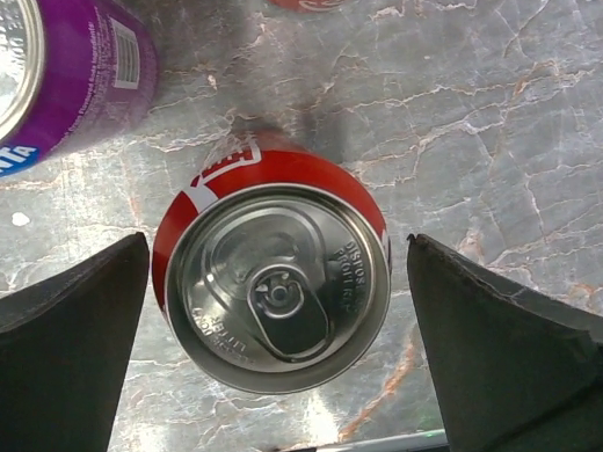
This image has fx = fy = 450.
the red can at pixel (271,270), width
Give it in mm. 62
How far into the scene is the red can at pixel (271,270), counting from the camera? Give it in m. 0.108
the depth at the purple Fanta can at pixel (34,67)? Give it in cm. 9.3
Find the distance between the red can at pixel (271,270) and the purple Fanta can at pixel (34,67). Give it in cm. 6.8
